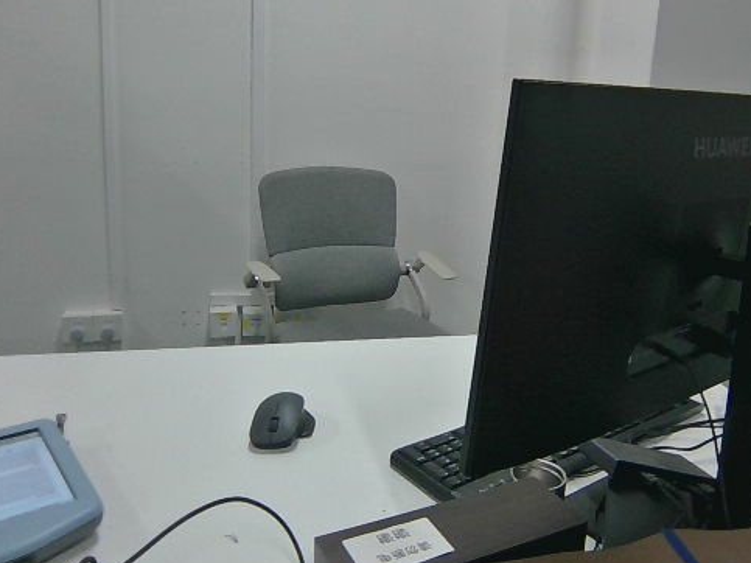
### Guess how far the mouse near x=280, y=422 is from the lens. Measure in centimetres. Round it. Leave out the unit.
86

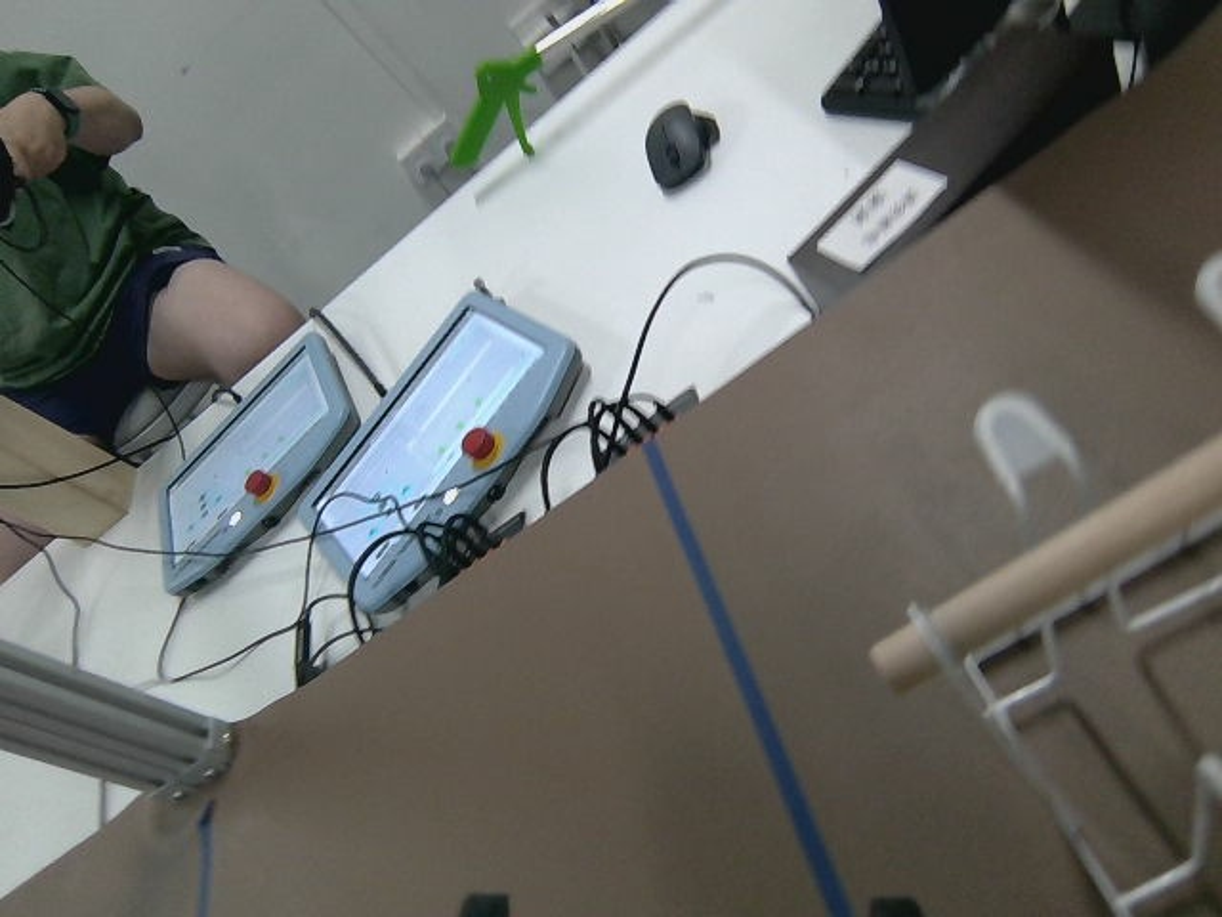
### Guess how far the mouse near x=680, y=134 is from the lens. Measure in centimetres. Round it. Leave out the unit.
86

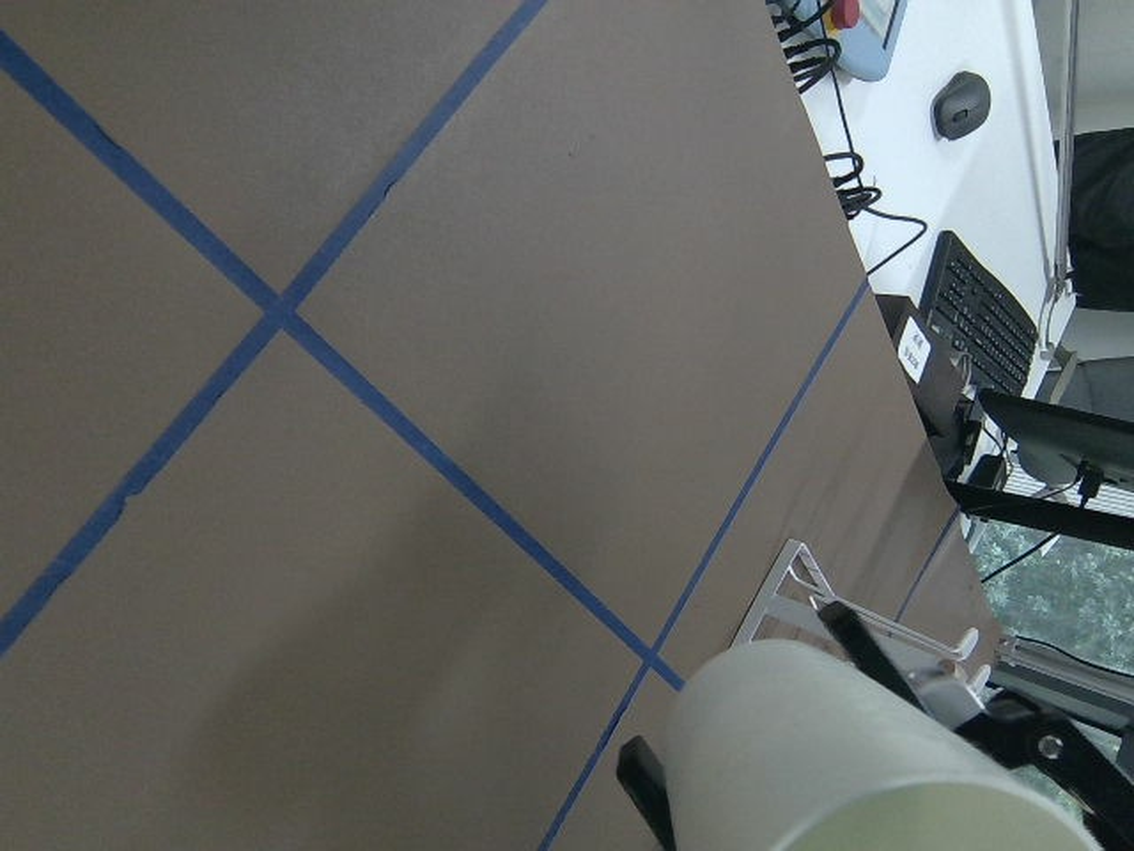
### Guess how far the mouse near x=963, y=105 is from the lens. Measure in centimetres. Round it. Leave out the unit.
100

